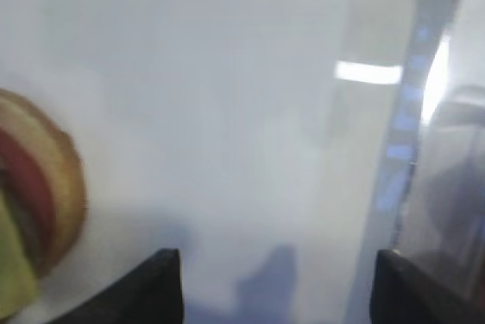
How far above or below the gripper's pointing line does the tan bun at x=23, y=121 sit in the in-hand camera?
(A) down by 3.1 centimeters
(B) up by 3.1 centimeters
B

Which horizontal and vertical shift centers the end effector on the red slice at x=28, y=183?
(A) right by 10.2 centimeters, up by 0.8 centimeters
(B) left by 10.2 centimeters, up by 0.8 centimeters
B

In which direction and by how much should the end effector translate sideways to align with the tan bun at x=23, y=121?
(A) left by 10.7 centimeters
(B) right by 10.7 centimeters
A

